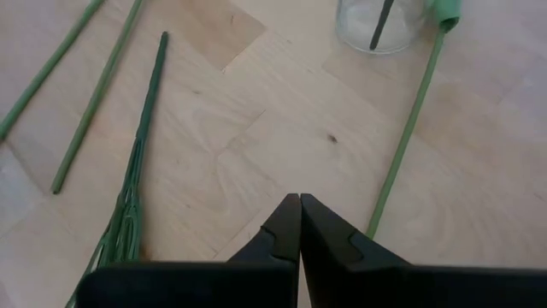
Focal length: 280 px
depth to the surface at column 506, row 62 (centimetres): 17.4
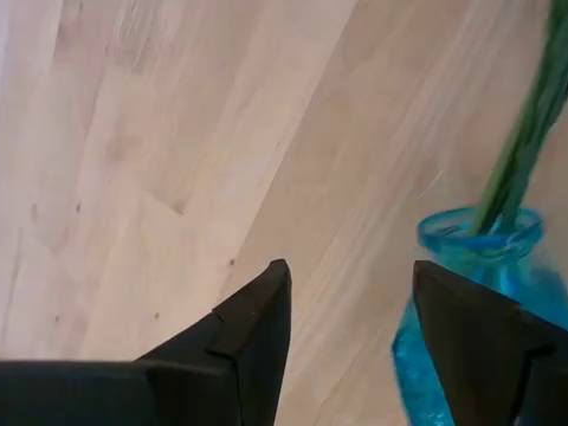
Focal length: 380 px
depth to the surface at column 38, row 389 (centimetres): 3.7
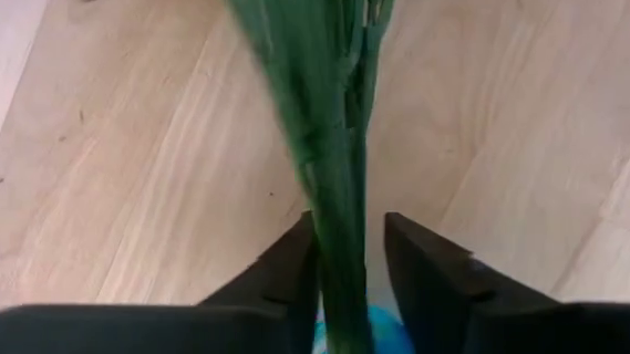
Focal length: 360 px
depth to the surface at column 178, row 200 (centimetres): 11.5
